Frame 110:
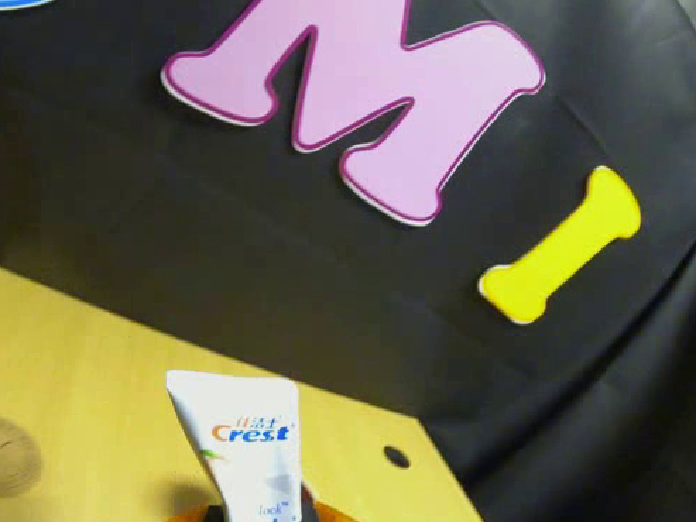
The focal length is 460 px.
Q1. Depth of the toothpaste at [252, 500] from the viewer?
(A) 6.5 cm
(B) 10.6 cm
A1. B

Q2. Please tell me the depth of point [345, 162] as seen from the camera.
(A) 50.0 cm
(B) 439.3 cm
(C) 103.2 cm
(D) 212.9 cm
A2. A

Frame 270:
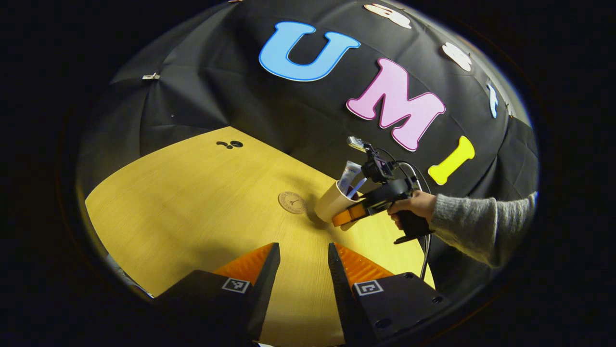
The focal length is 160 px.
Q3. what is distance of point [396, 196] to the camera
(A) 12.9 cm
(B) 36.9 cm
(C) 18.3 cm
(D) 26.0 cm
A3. D

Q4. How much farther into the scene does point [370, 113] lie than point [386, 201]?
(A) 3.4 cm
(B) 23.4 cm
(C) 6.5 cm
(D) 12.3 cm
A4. B

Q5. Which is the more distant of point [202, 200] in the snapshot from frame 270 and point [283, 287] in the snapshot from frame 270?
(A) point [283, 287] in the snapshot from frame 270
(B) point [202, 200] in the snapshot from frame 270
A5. B

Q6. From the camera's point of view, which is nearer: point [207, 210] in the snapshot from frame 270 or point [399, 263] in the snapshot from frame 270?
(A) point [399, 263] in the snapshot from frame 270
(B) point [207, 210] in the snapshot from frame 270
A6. B

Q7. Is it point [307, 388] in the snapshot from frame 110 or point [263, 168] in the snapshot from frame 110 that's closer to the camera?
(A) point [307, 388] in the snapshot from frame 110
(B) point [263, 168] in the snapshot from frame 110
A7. B

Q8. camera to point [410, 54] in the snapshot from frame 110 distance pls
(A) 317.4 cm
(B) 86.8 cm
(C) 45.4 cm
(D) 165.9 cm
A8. C

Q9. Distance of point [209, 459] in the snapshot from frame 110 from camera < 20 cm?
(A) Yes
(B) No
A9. A

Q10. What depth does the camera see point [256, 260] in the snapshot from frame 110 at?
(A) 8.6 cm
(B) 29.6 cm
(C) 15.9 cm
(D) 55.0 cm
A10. D

